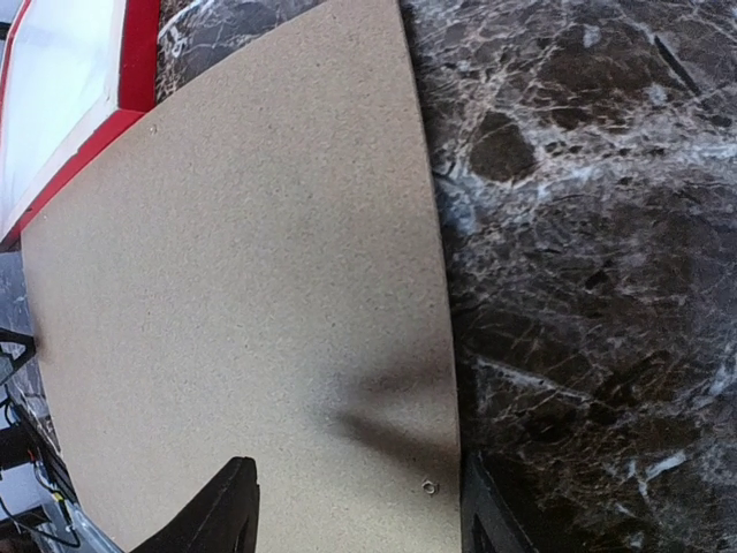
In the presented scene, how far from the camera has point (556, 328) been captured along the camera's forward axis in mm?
82

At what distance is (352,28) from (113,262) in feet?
0.52

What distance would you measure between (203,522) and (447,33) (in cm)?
12.4

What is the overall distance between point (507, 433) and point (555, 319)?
0.104ft

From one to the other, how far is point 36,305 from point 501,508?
384mm

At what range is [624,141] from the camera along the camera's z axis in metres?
0.07

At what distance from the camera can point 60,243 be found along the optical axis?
0.22 metres

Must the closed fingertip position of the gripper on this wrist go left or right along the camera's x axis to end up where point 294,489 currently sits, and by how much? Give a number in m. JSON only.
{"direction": "left", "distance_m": 0.023}

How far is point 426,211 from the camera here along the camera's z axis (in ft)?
0.30

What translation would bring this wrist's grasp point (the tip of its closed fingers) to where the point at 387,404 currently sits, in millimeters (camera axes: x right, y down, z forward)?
(7, -18, 8)

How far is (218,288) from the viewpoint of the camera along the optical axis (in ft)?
0.43

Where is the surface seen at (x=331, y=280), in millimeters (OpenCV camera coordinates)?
(-7, 1, 107)

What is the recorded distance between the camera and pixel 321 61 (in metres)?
0.10

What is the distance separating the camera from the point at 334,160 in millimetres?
103

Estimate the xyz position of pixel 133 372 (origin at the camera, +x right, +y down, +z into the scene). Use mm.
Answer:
(-115, 49, 175)

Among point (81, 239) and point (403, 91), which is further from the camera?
point (81, 239)

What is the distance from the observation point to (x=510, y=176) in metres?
0.08

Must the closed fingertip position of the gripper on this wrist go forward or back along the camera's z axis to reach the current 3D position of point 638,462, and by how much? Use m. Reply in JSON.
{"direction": "back", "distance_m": 0.021}

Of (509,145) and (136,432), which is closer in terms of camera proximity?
(509,145)

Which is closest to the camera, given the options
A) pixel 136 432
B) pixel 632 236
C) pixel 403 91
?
pixel 632 236

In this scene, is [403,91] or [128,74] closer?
[403,91]

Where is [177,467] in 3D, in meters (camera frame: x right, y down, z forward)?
(-0.089, 0.093, 0.165)

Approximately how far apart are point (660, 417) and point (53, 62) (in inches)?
16.43

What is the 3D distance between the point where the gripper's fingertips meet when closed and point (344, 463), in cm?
1.9

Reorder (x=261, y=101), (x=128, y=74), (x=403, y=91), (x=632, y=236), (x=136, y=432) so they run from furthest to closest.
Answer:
(x=136, y=432) → (x=128, y=74) → (x=261, y=101) → (x=403, y=91) → (x=632, y=236)

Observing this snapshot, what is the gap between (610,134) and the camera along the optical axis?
0.07 m

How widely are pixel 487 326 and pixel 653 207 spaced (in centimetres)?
4.8
